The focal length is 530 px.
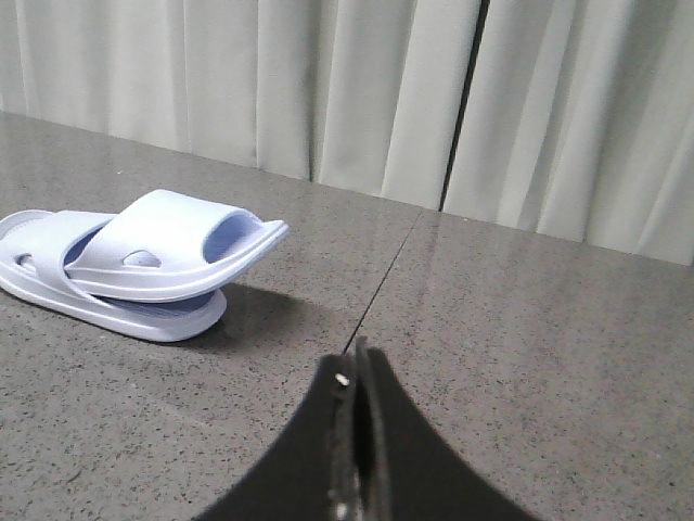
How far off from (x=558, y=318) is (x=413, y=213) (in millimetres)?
268

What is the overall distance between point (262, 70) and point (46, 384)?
0.526m

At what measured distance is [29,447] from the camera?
0.317 meters

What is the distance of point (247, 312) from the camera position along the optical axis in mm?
470

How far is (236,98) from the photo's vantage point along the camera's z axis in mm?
793

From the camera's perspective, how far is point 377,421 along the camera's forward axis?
0.084 metres

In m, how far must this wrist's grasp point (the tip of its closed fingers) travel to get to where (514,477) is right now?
0.271

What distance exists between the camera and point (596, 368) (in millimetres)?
458

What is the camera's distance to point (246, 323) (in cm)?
45.3

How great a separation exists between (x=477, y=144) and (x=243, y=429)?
1.667ft

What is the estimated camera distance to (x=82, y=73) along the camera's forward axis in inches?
33.94

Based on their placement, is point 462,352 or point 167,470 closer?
point 167,470

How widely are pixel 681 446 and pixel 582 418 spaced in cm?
6.7

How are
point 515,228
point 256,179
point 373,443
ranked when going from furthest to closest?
point 256,179 > point 515,228 > point 373,443

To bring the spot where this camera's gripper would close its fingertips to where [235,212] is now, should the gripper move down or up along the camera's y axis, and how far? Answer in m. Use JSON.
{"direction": "up", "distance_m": 0.061}

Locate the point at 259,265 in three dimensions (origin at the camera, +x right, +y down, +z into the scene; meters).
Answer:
(-0.087, 0.018, 0.550)

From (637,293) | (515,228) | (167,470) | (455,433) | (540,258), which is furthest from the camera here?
(515,228)

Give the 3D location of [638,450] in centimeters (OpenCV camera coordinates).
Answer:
(20.5, 14.1, 37.4)

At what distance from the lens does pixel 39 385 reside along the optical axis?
1.188ft

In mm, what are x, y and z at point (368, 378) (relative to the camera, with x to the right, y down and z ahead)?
(4, 24, 99)

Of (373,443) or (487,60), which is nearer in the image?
(373,443)

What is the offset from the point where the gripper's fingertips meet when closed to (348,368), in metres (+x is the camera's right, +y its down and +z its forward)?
(-0.002, -0.009, -0.013)

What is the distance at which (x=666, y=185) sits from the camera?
0.665 m

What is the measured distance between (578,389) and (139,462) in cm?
32.8

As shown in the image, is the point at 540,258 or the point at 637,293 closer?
the point at 637,293

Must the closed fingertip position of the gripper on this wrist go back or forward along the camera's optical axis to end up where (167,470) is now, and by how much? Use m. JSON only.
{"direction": "forward", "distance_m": 0.198}

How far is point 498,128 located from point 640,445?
0.437 m
